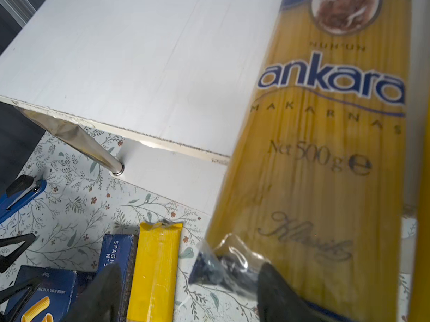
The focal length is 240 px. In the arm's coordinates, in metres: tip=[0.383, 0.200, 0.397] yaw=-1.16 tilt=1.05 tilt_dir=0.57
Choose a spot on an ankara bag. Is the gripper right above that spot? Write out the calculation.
Ankara bag: at (328, 118)
Where the gripper would land: (199, 280)
Error right in the image ≈ 0.072 m
Error up in the image ≈ 0.065 m
Image right, in the arm's axes = (cos(yaw), sin(yaw)) = (cos(-1.16), sin(-1.16)) = (0.399, -0.917)
Image up, in the arm's axes = (-sin(yaw), cos(yaw)) = (0.917, 0.399)
Move = error right × image right + error up × image up = 0.072 × (0.399, -0.917) + 0.065 × (0.917, 0.399) = (0.088, -0.040) m
Goal = tip + move = (0.383, 0.200) + (0.088, -0.040) = (0.471, 0.160) m
Length of the move = √(0.088² + (-0.040)²) = 0.097 m
Lined up (within 0.02 m)? 0.097 ≥ 0.02, so no
